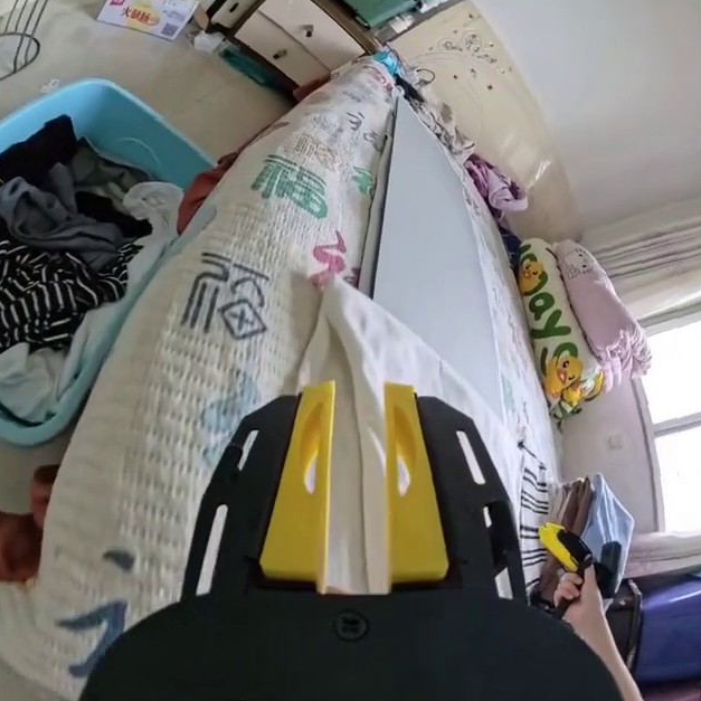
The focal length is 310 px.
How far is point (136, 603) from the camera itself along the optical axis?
91 millimetres

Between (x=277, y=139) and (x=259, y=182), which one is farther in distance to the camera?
(x=277, y=139)

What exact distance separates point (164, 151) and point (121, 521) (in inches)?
21.27

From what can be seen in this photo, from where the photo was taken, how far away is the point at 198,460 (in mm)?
141

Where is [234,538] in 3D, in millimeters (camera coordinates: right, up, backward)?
(-27, -43, -62)

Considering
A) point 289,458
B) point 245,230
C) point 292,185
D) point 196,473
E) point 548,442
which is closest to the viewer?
point 289,458

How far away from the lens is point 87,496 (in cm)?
10.9

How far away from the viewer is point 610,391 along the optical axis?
4.318 feet

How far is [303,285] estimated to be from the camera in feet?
0.81

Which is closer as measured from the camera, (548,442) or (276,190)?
(276,190)

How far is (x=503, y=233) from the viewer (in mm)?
1576

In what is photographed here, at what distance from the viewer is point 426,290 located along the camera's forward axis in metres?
0.41

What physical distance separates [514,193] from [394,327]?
171.4 cm

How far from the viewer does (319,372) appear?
0.706 feet

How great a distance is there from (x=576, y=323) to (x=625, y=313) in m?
0.22

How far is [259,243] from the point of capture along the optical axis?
0.23m

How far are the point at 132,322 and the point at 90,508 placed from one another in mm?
115

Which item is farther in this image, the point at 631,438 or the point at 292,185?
the point at 631,438

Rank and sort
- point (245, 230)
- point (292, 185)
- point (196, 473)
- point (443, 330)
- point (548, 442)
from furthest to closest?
point (548, 442), point (443, 330), point (292, 185), point (245, 230), point (196, 473)

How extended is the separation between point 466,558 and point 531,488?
72.7cm

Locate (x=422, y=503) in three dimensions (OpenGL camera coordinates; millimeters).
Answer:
(18, -38, -71)

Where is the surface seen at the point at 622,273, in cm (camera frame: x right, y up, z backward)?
(163.1, 50.8, -144.3)

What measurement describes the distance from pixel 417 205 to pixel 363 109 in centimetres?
27.7
